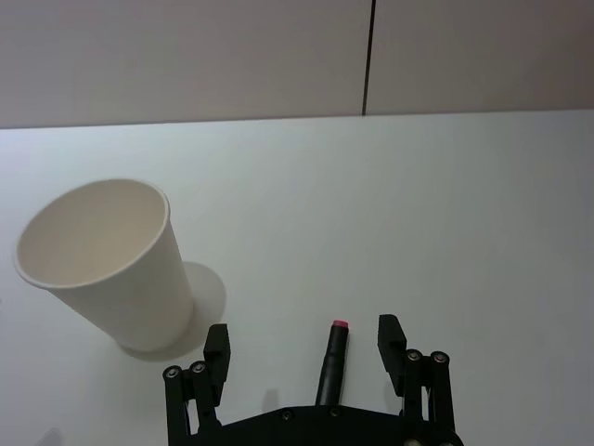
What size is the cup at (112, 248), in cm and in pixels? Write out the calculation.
Actual size ≈ 12.3 cm
Edges: (48, 205), (192, 302)
Size in the image = √((192 - 48)² + (302 - 205)²) = 174 px
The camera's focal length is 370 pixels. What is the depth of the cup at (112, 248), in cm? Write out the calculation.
Depth = focal length · actual size / size in the image = 370 · 12.3 / 174 = 26.2 cm
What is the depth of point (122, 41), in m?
0.425
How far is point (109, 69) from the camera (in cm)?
45.0
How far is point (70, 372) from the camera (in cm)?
29.2
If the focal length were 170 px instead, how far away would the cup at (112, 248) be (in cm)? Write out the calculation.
Depth = focal length · actual size / size in the image = 170 · 12.3 / 174 = 12.0 cm
